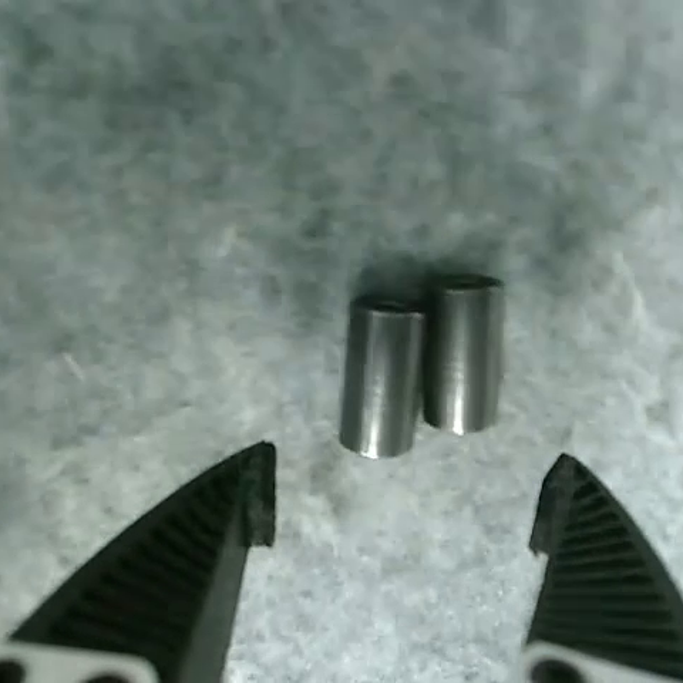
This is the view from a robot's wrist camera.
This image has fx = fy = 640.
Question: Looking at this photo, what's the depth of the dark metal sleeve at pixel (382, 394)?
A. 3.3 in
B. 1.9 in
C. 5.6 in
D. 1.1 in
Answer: C.

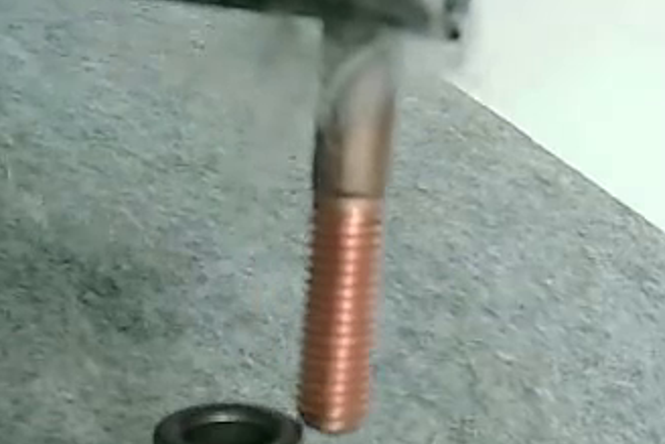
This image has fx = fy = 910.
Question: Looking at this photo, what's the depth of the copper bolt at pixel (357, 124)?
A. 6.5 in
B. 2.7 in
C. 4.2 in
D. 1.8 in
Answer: C.

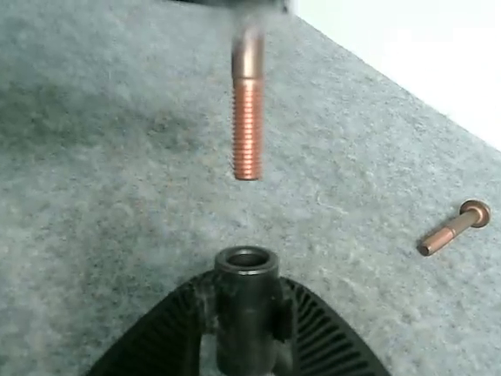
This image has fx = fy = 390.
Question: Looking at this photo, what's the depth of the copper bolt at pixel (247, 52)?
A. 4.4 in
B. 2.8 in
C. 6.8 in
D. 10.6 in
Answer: A.

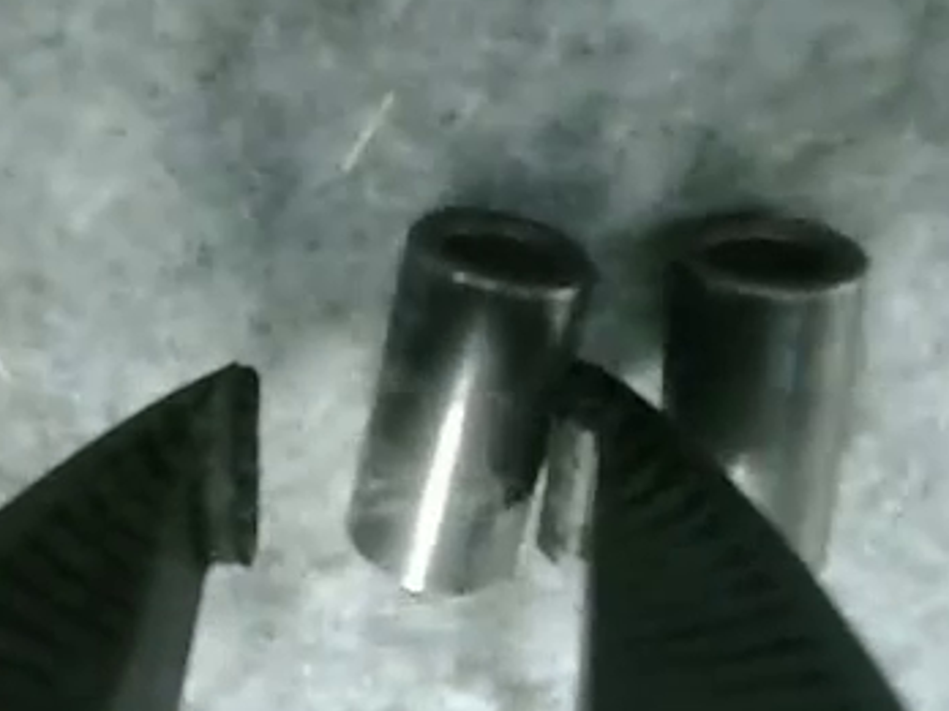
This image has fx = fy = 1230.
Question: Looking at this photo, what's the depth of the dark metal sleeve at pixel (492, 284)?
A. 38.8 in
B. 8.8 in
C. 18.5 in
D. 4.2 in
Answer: D.

